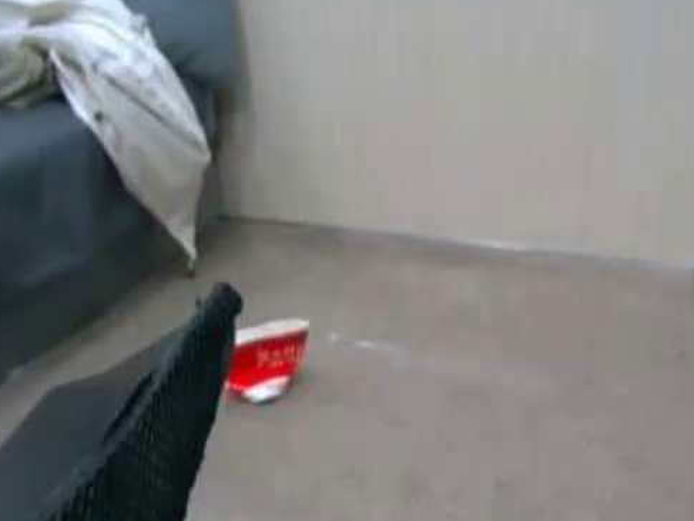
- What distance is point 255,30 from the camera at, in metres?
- Looks like 1.65 metres.
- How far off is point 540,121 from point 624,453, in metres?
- Around 0.68 metres, point to point.
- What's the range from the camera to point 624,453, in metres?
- Depth: 0.93 metres.
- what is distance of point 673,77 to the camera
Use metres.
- Approximately 1.33 metres.
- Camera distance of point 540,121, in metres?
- Somewhere near 1.45 metres.
